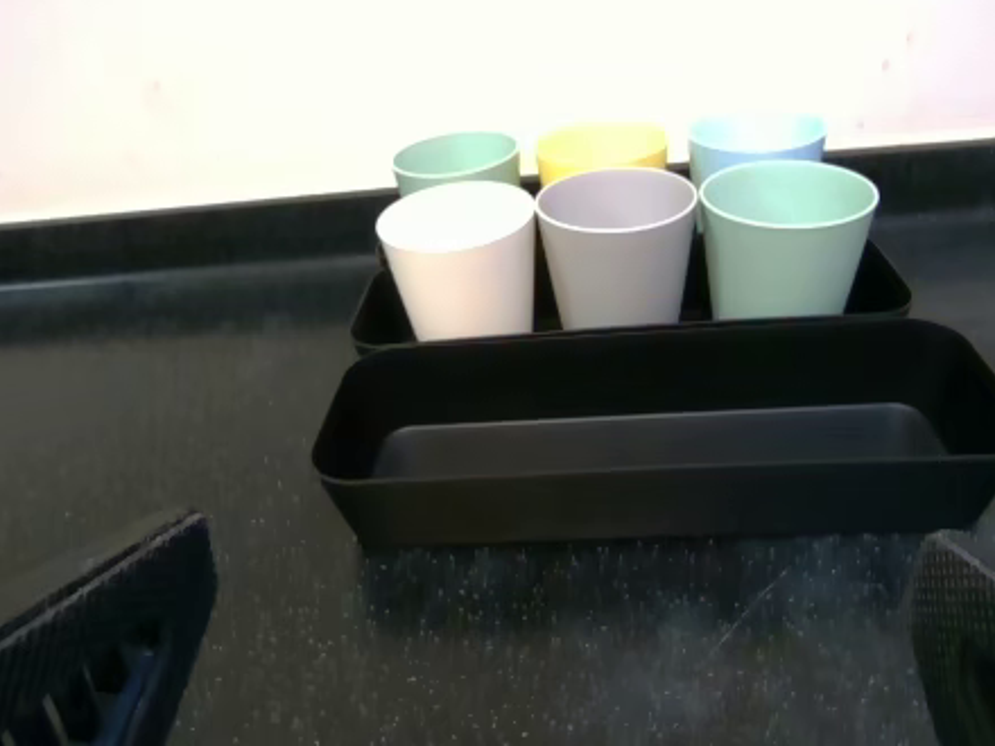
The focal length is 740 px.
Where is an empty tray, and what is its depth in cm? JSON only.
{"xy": [675, 507], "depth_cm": 26.5}
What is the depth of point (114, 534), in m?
0.317
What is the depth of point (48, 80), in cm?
45.8
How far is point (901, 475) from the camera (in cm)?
24.8
